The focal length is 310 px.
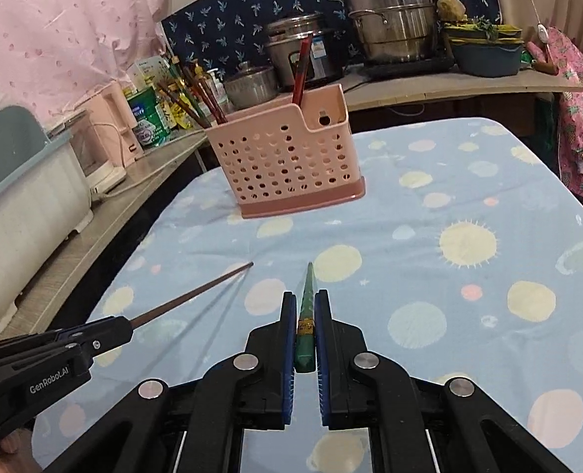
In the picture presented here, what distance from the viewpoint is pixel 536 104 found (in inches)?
24.89

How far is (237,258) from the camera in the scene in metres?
0.384

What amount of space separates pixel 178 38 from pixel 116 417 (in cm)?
153.7

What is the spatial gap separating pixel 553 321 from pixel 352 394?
22.4 centimetres

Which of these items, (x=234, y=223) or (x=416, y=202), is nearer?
(x=416, y=202)

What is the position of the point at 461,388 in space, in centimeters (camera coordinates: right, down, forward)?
(4.1, 3.8, 6.0)

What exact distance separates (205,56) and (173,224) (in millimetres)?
1072

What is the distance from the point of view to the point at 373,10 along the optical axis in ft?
2.213

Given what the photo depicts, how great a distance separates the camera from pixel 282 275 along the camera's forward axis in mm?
333

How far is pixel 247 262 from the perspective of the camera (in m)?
0.371

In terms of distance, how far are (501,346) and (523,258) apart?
0.101 m

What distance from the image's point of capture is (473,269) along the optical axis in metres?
0.250

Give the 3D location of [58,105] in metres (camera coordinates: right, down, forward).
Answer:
(-0.711, -0.385, 0.666)

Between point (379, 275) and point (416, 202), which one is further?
point (416, 202)

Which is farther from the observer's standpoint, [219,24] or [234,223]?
[219,24]

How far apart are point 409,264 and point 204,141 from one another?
2.235ft

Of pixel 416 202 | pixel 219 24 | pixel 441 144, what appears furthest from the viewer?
pixel 219 24

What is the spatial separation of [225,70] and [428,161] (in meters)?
1.181

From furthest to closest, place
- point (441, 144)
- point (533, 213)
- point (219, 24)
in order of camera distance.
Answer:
point (219, 24)
point (441, 144)
point (533, 213)

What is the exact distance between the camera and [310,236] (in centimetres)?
36.8

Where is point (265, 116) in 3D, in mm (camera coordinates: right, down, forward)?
(-32, -145, 351)

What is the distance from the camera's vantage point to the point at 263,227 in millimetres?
421

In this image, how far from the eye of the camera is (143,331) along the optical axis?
331 millimetres
